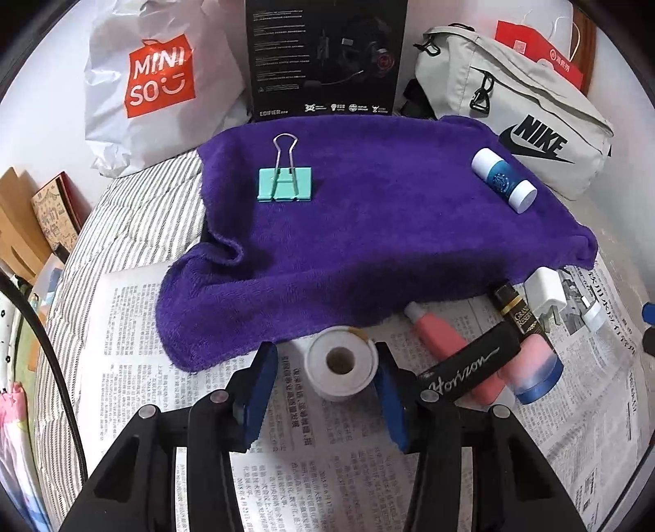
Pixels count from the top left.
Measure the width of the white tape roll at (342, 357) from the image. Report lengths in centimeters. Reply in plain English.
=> The real width of the white tape roll at (342, 357) is roughly 3.0 cm.
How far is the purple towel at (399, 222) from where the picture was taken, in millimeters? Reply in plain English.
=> The distance between the lens and the purple towel at (399, 222) is 176 mm.
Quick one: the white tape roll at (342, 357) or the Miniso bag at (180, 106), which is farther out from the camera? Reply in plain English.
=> Between the Miniso bag at (180, 106) and the white tape roll at (342, 357), the object deeper in the scene is the Miniso bag.
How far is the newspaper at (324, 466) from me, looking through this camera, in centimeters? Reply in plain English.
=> The distance between the lens and the newspaper at (324, 466) is 9.5 cm.
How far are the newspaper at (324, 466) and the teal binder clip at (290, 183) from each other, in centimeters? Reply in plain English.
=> Between the newspaper at (324, 466) and the teal binder clip at (290, 183), the distance is 18.7 cm.
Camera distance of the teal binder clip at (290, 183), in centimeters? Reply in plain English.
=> In camera coordinates, the teal binder clip at (290, 183) has a depth of 18.3 cm.
